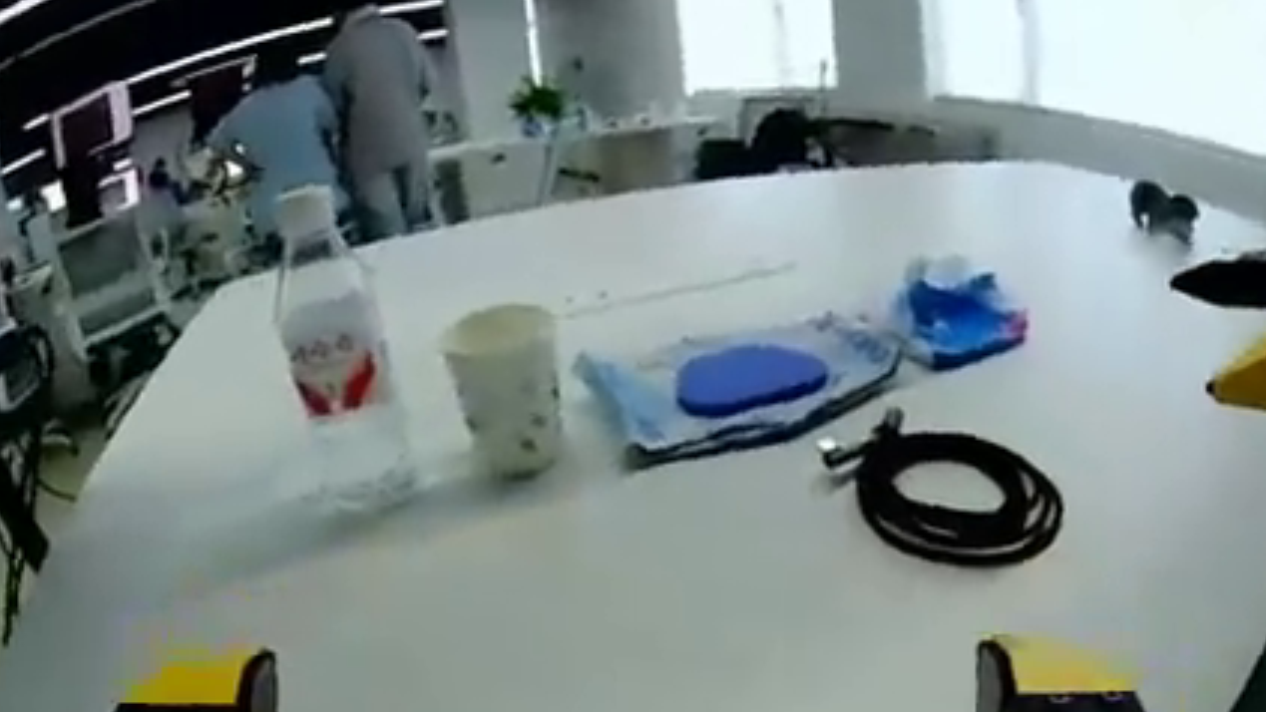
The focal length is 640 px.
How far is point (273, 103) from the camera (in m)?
2.185
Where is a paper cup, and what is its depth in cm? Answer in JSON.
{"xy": [495, 375], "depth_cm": 31.9}
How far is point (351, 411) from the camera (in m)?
0.309
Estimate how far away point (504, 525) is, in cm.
32.0
